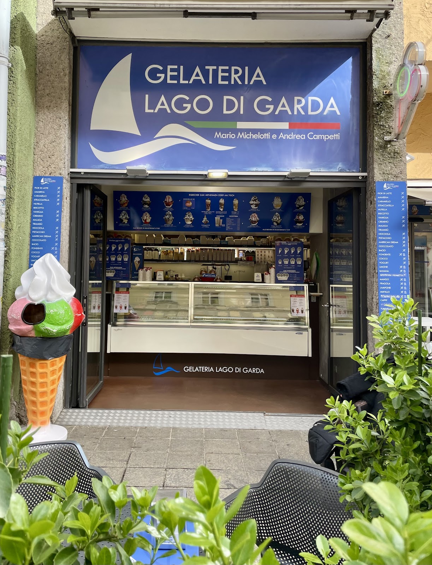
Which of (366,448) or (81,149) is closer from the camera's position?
(366,448)

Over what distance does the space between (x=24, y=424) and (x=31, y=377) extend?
0.77 m

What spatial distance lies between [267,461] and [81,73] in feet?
13.9

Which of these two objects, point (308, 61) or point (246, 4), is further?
point (308, 61)

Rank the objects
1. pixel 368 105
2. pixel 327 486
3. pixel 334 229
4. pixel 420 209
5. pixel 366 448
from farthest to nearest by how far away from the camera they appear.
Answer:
pixel 420 209
pixel 334 229
pixel 368 105
pixel 327 486
pixel 366 448

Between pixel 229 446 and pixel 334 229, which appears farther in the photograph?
pixel 334 229

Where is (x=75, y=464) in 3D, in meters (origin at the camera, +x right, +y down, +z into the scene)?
(-0.59, 0.77, 1.66)

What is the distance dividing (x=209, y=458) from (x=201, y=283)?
3.08 m

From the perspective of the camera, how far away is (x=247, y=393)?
5227mm

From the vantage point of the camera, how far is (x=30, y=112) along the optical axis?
3881 mm

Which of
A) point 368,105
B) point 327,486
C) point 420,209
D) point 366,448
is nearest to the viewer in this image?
point 366,448

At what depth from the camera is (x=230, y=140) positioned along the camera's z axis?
419 centimetres

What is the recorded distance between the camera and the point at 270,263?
7.46 metres

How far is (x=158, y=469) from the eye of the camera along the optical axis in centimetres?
303

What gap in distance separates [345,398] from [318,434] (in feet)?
0.83

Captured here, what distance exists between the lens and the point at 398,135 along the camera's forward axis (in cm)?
393

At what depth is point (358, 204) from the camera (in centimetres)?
429

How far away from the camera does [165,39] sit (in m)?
4.12

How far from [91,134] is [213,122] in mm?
1300

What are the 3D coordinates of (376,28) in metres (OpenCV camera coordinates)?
(1.60, -2.54, 3.91)

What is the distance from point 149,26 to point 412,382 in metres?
4.18

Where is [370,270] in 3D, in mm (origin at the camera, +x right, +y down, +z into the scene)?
(1614, -127, 4094)

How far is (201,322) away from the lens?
588 cm
